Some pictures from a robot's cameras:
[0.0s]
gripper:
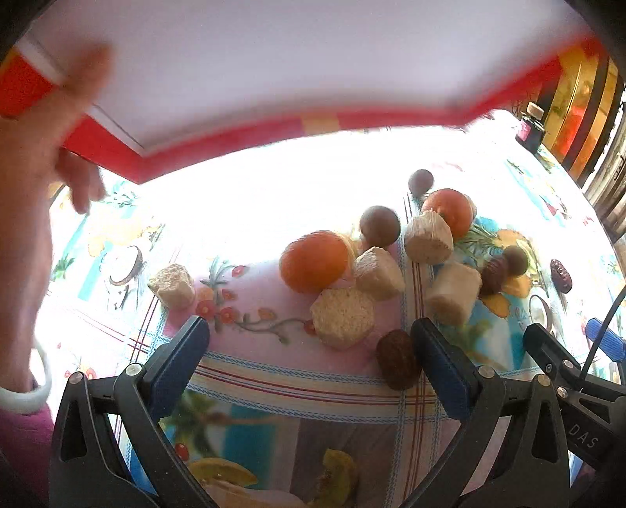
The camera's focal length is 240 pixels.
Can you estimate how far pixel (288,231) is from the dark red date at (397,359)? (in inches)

The 3D distance between the dark red date at (397,359) and pixel (288,231) comes to 3.8 in.

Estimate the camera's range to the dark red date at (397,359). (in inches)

The camera is separated from the dark red date at (397,359) by 3.6 in.

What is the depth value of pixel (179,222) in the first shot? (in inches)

Pixel (179,222) in the first shot appears at a camera distance of 6.1 in.

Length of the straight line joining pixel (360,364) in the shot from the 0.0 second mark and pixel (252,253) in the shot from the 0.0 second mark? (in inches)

The vector from pixel (360,364) in the shot from the 0.0 second mark to pixel (252,253) in the shot from the 0.0 second mark has a length of 3.4 in.

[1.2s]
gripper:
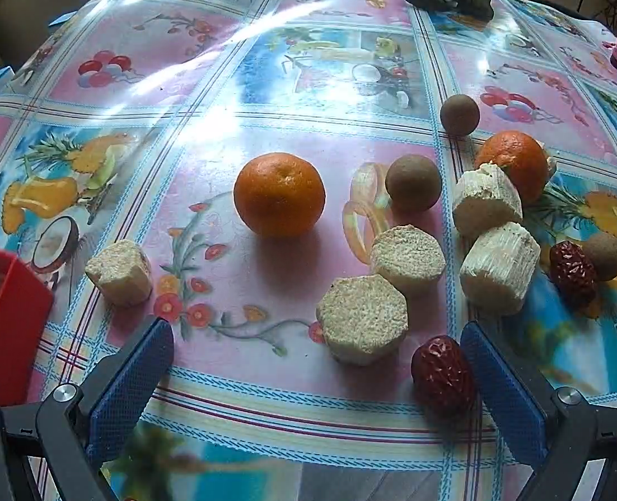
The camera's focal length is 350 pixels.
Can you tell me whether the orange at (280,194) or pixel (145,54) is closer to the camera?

From the camera's viewpoint, the closer of the orange at (280,194) and pixel (145,54) is the orange at (280,194).

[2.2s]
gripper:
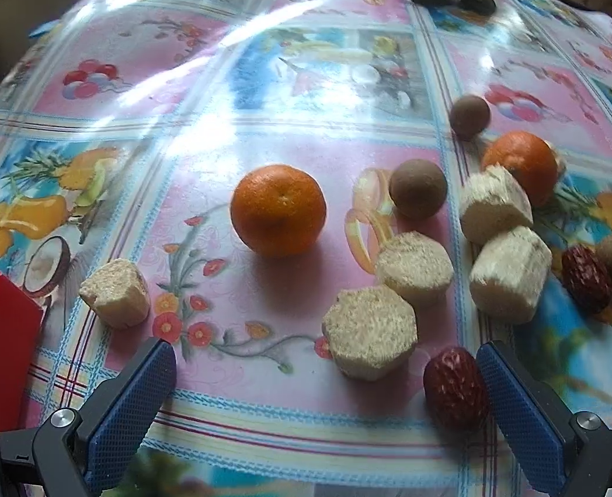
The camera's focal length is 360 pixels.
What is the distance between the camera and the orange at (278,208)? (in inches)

From where the picture was taken, the orange at (278,208) is about 4.6 in away.

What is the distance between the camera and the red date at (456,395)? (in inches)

The red date at (456,395) appears at a camera distance of 3.6 in.

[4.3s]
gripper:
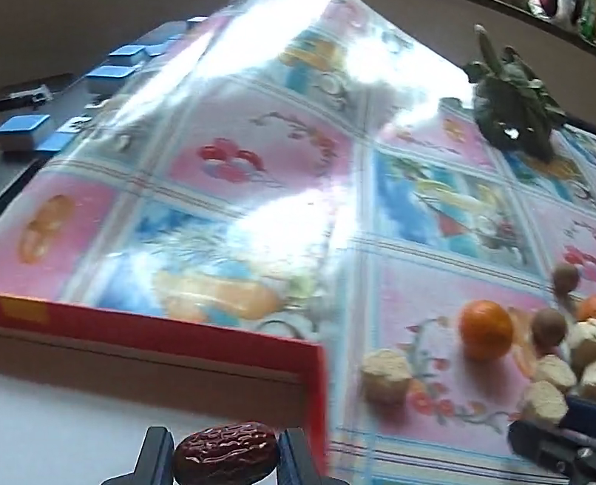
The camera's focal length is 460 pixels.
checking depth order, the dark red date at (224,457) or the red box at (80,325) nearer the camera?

The nearer to the camera, of the dark red date at (224,457) and the red box at (80,325), is the dark red date.

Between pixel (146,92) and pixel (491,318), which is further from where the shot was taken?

When pixel (491,318) and pixel (146,92) are compared by camera distance, the farther is pixel (146,92).

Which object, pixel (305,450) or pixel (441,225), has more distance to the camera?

Between pixel (441,225) and pixel (305,450), the one that lies farther from the camera is pixel (441,225).

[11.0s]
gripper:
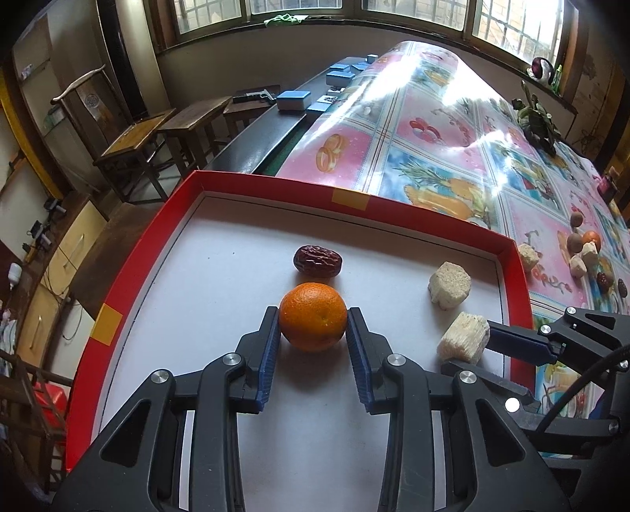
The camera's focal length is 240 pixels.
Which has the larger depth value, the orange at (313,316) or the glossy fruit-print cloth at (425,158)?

Comparing how far the orange at (313,316) and the glossy fruit-print cloth at (425,158) are from the camera, the farther is the glossy fruit-print cloth.

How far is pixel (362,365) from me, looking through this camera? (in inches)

The range from the camera to pixel (362,365) is 3.1 in.

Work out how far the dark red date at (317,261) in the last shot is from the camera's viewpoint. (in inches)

From the lens, the dark red date at (317,261) in the last shot is about 5.4 in away.

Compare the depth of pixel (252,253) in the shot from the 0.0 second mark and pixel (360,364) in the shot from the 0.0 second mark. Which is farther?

Out of pixel (252,253) in the shot from the 0.0 second mark and pixel (360,364) in the shot from the 0.0 second mark, the one further from the camera is pixel (252,253) in the shot from the 0.0 second mark.

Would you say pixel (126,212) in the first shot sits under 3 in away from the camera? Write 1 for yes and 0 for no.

0

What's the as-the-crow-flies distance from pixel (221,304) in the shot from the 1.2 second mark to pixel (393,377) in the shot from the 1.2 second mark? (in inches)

The segment joining pixel (221,304) in the shot from the 1.2 second mark and pixel (393,377) in the shot from the 1.2 second mark has a length of 2.6 in.

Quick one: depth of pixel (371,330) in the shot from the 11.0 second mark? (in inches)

The scene depth at pixel (371,330) in the shot from the 11.0 second mark is 5.1 in.

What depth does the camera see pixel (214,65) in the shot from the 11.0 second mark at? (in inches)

The camera sees pixel (214,65) in the shot from the 11.0 second mark at a depth of 42.1 in.

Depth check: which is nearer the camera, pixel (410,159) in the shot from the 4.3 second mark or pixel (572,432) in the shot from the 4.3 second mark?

Of pixel (410,159) in the shot from the 4.3 second mark and pixel (572,432) in the shot from the 4.3 second mark, the one in front from the camera's view is pixel (572,432) in the shot from the 4.3 second mark.

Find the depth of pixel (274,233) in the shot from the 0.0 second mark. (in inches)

The depth of pixel (274,233) in the shot from the 0.0 second mark is 5.8 in.

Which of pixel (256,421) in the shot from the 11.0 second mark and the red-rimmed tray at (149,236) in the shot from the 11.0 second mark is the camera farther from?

Of pixel (256,421) in the shot from the 11.0 second mark and the red-rimmed tray at (149,236) in the shot from the 11.0 second mark, the one with the larger depth is the red-rimmed tray at (149,236) in the shot from the 11.0 second mark.

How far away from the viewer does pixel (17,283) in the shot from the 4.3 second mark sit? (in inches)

The camera sees pixel (17,283) in the shot from the 4.3 second mark at a depth of 8.5 in.

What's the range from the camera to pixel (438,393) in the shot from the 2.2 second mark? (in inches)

Along the camera's viewing axis, pixel (438,393) in the shot from the 2.2 second mark is 3.8 in out.

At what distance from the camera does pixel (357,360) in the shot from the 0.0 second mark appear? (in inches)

The depth of pixel (357,360) in the shot from the 0.0 second mark is 4.1 in.

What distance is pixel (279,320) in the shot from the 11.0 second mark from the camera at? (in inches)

Pixel (279,320) in the shot from the 11.0 second mark has a depth from the camera of 4.3 in.

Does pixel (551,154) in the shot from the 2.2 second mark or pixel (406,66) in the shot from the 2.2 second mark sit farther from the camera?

Comparing how far pixel (551,154) in the shot from the 2.2 second mark and pixel (406,66) in the shot from the 2.2 second mark are from the camera, the farther is pixel (406,66) in the shot from the 2.2 second mark.

